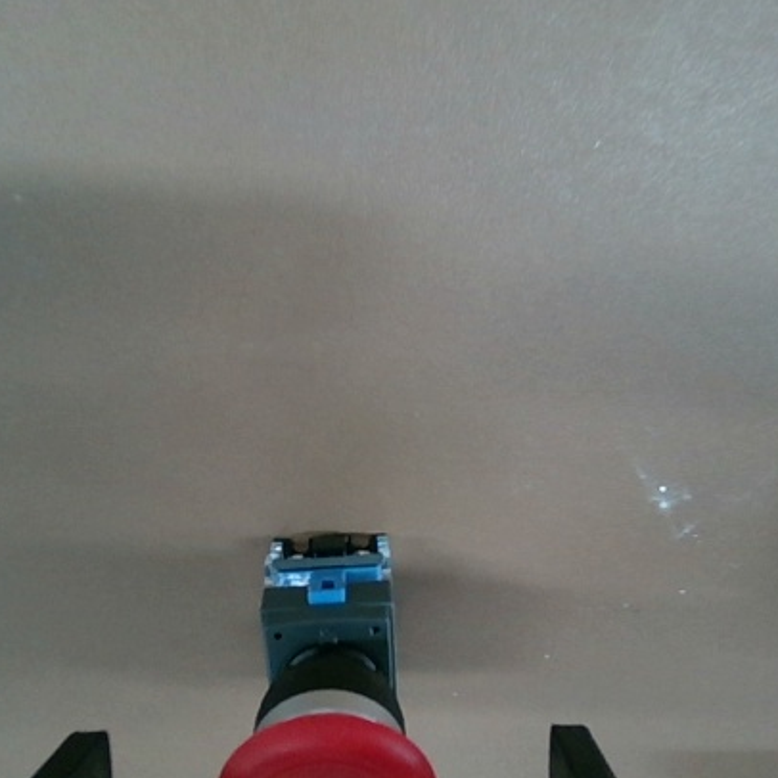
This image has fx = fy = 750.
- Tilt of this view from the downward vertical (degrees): 15
